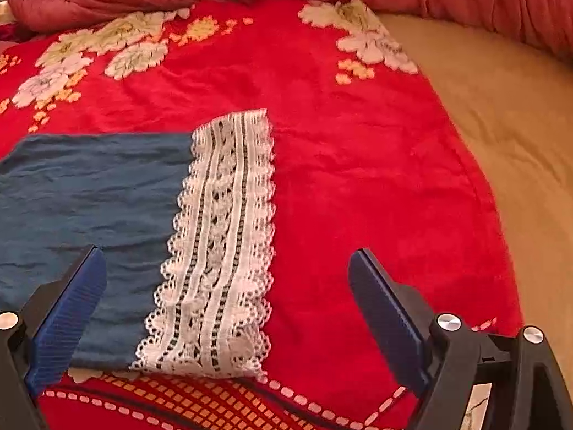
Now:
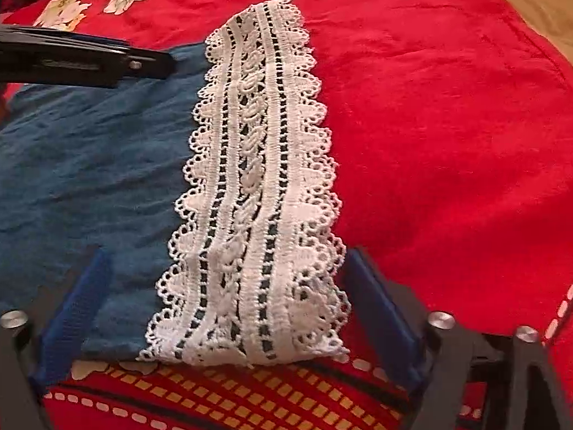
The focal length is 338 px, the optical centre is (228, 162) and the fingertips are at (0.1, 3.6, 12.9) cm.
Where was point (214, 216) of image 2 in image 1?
[187, 280]
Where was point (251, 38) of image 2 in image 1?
[228, 144]
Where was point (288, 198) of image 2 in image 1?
[237, 275]
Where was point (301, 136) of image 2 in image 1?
[252, 232]
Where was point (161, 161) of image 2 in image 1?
[151, 233]
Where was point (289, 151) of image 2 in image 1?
[242, 242]
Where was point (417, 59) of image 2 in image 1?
[353, 176]
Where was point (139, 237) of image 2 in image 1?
[133, 286]
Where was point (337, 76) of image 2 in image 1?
[289, 184]
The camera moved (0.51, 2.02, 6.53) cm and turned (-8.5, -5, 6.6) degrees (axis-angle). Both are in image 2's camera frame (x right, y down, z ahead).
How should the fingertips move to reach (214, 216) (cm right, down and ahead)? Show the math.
In image 1: (187, 280)
Lens distortion: too large to triangulate
Depth ~ 13.7 cm
Right of the camera = (x - centre x) * depth / focal length = (214 - 228) * 13.7 / 338 = -0.6 cm
Down from the camera = (y - centre y) * depth / focal length = (216 - 162) * 13.7 / 338 = 2.2 cm
Offset = (right, down, depth) - fingertips = (-0.6, 2.2, 13.7) - (0.1, 3.6, 12.9) = (-0.7, -1.4, 0.8) cm
Is that point where the fingertips would close? maybe
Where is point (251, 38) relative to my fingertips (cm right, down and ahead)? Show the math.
In image 1: (228, 144)
Lens distortion: too large to triangulate
Depth ~ 19.1 cm
Right of the camera ~ 1.4 cm
Down from the camera ~ -7.4 cm
Offset = (right, down, depth) - fingertips = (1.4, -7.4, 19.1) - (0.1, 3.6, 12.9) = (1.3, -11.0, 6.2) cm
Is that point where the fingertips would close? no
